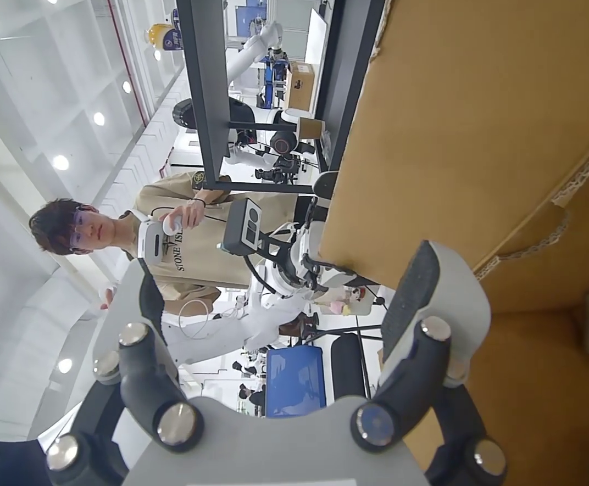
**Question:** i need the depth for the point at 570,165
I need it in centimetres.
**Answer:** 13.3cm.

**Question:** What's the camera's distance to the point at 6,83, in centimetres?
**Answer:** 237.8cm.

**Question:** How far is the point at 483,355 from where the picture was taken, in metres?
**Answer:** 0.226m.

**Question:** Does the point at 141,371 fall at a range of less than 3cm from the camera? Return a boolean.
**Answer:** False

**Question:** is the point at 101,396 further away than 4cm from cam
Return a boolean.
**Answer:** True

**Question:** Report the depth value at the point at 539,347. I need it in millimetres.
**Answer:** 231mm.

